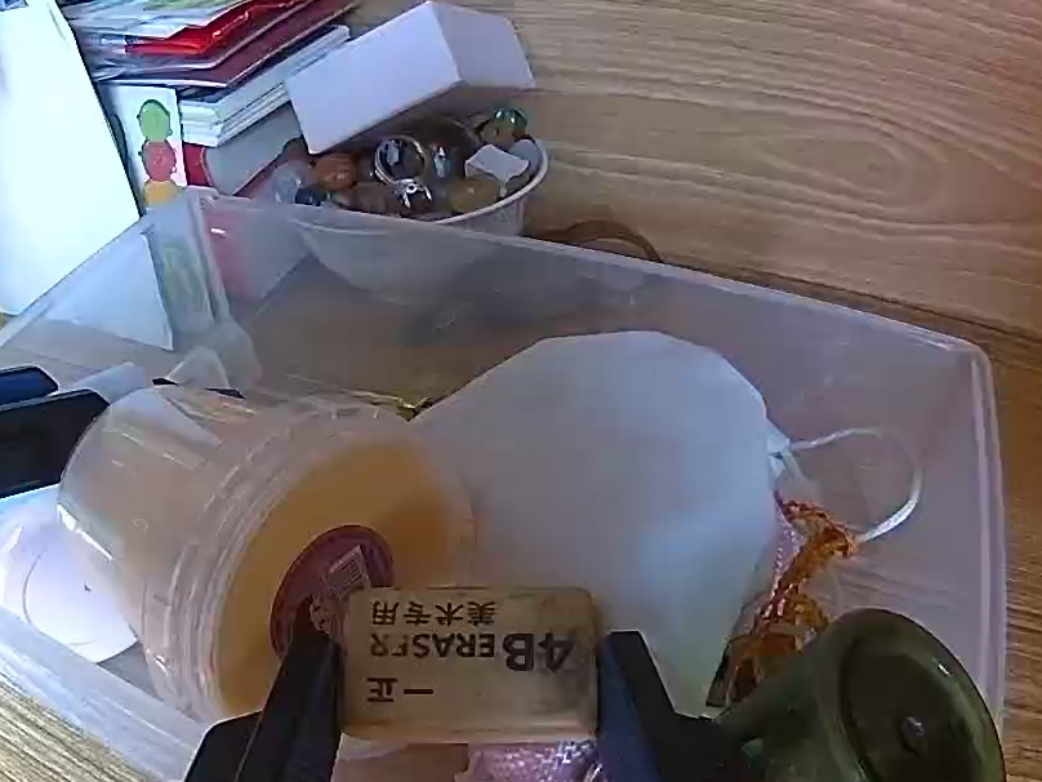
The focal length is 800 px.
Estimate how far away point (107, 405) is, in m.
0.164
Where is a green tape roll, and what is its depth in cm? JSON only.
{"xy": [886, 732], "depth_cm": 8.8}
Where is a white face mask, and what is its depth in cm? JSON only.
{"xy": [628, 467], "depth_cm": 14.5}
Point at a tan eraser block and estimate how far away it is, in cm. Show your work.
Location: (467, 663)
Edges: (470, 586), (475, 749)
Apparent size = sqrt((475 - 470)**2 + (749 - 586)**2) = 163 px
Physical size ~ 2.6 cm
Depth = focal length * physical size / apparent size = 800 * 2.6 / 163 = 12.8 cm
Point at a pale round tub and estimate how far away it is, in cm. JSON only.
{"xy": [267, 545], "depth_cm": 12.2}
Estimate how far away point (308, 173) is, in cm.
29.2
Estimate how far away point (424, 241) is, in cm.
22.6
